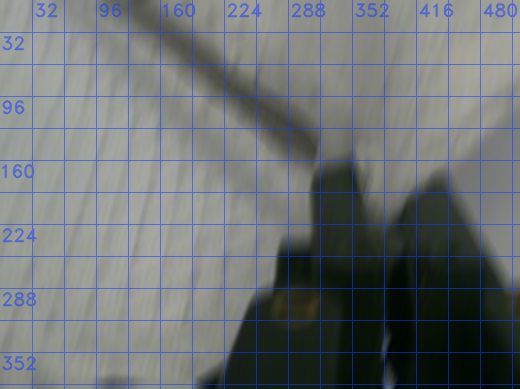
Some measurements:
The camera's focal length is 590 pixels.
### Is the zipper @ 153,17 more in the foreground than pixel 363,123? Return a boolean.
False

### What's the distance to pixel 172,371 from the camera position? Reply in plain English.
The camera depth at pixel 172,371 is 121 millimeters.

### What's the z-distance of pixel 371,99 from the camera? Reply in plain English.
Pixel 371,99 is at a depth of 116 millimeters.

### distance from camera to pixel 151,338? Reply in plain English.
The camera depth at pixel 151,338 is 128 millimeters.

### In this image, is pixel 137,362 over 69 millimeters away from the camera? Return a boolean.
True

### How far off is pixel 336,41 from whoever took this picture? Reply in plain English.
Along the camera's viewing axis, pixel 336,41 is 138 millimeters out.

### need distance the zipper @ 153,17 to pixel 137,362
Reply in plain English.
A straight line from the zipper @ 153,17 to pixel 137,362 would be 98 millimeters long.

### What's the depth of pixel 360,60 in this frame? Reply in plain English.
The distance between the camera and pixel 360,60 comes out to 127 millimeters.

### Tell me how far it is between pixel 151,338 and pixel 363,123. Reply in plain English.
The segment joining pixel 151,338 and pixel 363,123 has a length of 63 millimeters.

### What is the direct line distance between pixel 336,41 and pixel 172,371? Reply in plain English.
Pixel 336,41 and pixel 172,371 sit about 81 millimeters from each other.

